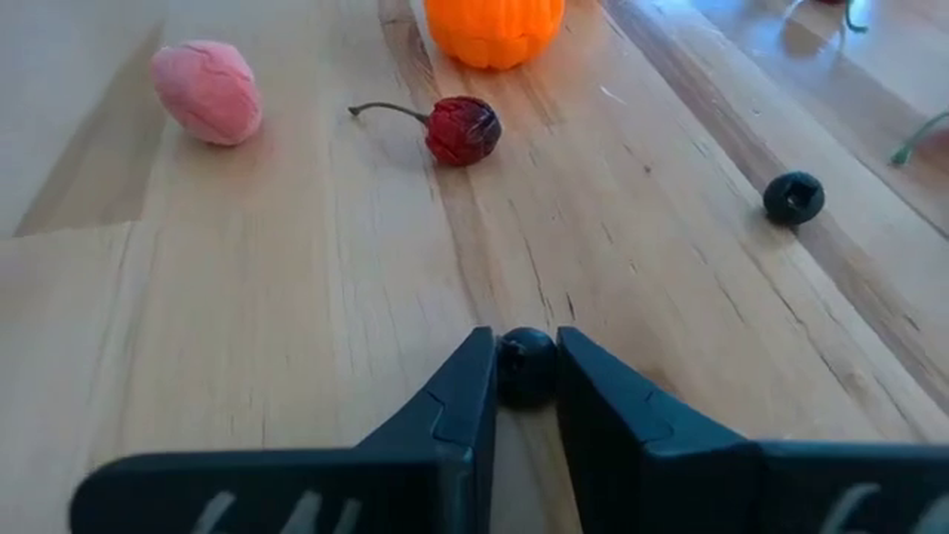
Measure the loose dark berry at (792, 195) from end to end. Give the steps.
Actual size: about 1.5 cm
Endpoints: (785, 174), (802, 223)
Size in the image = sqrt((802 - 785)^2 + (223 - 174)^2) = 52 px
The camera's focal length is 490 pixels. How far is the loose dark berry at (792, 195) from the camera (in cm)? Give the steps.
Distance from the camera = focal length * actual size / size in the image = 490 * 1.5 / 52 = 14.1 cm
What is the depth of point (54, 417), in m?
0.102
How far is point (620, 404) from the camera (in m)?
0.071
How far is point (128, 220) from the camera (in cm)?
13.6
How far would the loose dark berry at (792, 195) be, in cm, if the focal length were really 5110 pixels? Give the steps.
Distance from the camera = focal length * actual size / size in the image = 5110 * 1.5 / 52 = 147.4 cm
